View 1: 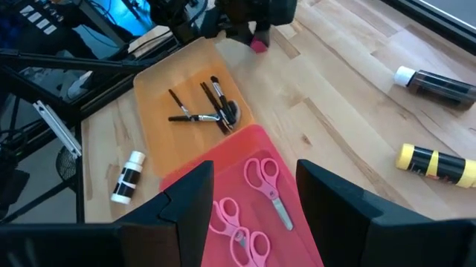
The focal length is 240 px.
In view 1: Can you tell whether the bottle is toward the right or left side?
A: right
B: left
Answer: A
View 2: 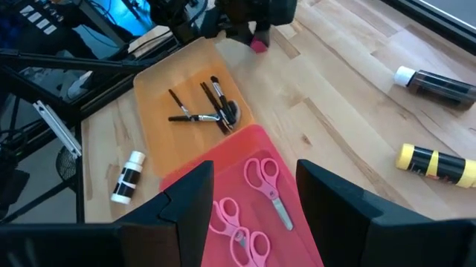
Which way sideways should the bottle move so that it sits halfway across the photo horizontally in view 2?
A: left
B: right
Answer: A
